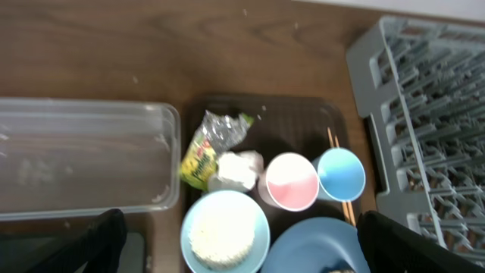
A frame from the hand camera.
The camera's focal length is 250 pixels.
Question: Should you shift left or right to be lined up with the cup at column 289, row 184?
Answer: Right.

Question: how far in front of the tool tip is the cup at column 289, row 184, along the approach
Answer: About 23.4 cm.

